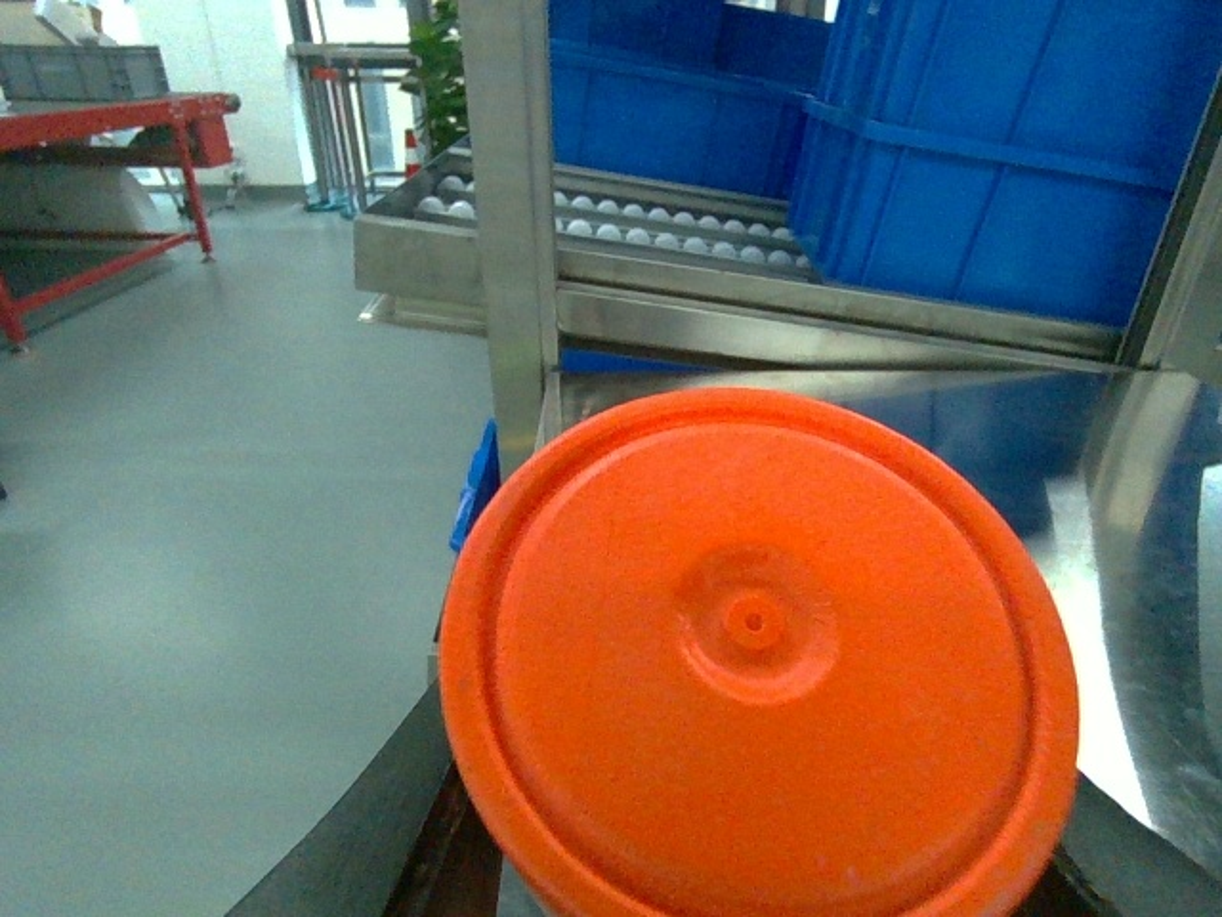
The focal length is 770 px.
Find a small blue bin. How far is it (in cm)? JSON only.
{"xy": [625, 115], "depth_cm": 113.1}
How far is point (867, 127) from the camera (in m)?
0.715
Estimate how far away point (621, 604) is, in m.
0.065
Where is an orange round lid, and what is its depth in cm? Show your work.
Location: (757, 669)
Endpoints: (442, 653), (1068, 653)
Apparent size = 1068 - 442 = 626 px
Actual size ≈ 5.3 cm
Depth = focal length × actual size / apparent size = 770 × 5.3 / 626 = 6.5 cm
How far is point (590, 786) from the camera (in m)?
0.063
